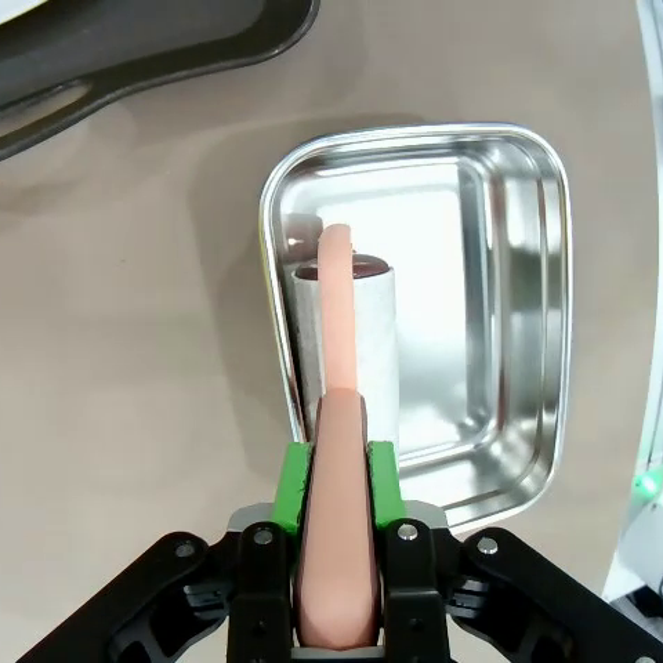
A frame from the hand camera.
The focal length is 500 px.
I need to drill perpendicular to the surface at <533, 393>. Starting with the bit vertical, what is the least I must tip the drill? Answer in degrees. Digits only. 85
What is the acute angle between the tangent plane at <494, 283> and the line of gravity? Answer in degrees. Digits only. 41
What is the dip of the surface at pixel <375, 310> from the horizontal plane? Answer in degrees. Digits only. 20
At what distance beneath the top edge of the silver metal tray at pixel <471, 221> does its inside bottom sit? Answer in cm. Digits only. 5.6
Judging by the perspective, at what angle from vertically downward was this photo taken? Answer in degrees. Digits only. 20
